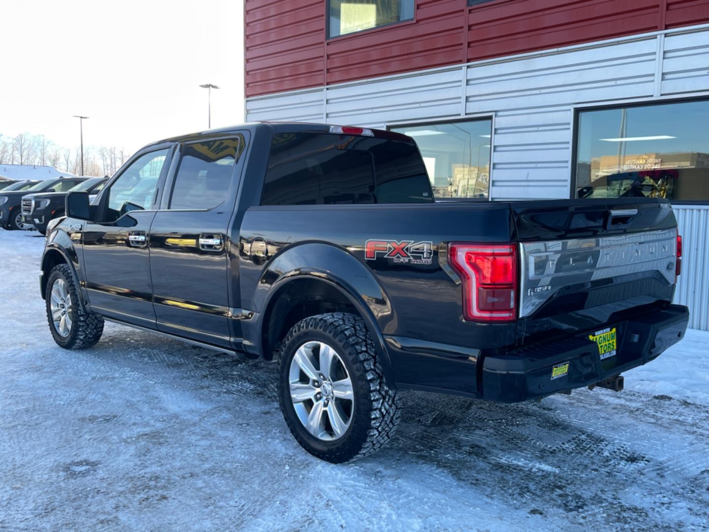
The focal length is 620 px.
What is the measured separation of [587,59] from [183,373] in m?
5.66

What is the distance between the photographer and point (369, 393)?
126 inches

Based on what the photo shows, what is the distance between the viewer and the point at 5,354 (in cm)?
561

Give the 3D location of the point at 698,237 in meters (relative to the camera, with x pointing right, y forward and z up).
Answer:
(3.64, 6.58, 0.30)

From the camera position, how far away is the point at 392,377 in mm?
3154

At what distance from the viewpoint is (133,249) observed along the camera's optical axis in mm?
4820

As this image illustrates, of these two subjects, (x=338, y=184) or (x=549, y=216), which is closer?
(x=549, y=216)

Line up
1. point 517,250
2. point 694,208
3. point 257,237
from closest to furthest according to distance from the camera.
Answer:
point 517,250
point 257,237
point 694,208

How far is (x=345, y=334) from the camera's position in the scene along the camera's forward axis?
3.30 meters

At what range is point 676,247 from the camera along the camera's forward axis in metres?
3.84

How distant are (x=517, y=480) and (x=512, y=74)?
598cm

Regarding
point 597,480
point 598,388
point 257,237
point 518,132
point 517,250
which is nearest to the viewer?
point 517,250

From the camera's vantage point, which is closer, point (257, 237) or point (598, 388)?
point (257, 237)

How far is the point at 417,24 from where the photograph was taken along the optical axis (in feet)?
29.4

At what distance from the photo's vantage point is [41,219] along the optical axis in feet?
56.5

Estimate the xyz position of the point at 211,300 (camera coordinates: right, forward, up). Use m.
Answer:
(-0.95, 4.17, -0.23)

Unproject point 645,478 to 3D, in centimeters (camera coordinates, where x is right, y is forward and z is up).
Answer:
(153, 327, -111)

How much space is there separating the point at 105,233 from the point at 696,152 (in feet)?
19.4

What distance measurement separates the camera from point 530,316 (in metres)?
2.82

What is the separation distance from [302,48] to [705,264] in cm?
724

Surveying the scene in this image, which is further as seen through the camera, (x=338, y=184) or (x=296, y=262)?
(x=338, y=184)

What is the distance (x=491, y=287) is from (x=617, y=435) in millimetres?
1820

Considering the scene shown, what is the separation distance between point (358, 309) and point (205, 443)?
50.7 inches
